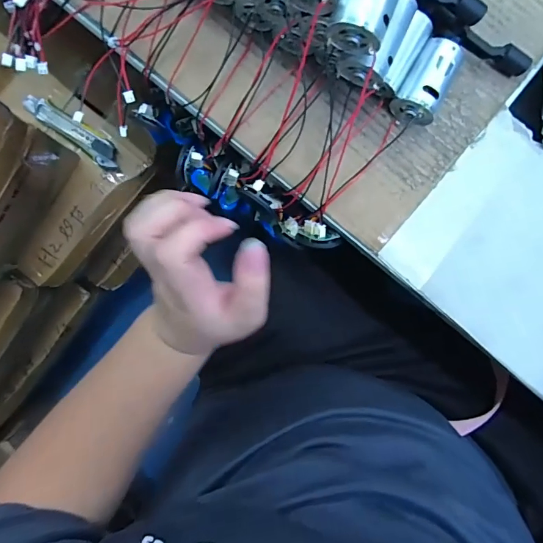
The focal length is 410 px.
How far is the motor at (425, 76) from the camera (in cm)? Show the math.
Opposite edges: (447, 38), (405, 123)
True span across the line of sight ≈ 7.5 cm
Apparent span = √((447 − 405)² + (123 − 38)²) = 95 px
Depth = focal length × true span / apparent span = 410 × 7.5 / 95 = 32.4 cm
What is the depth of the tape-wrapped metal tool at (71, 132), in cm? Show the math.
Opposite edges: (25, 97), (119, 168)
True span across the line of sight ≈ 16.3 cm
Apparent span = √((119 − 25)² + (168 − 97)²) = 118 px
Depth = focal length × true span / apparent span = 410 × 16.3 / 118 = 56.6 cm
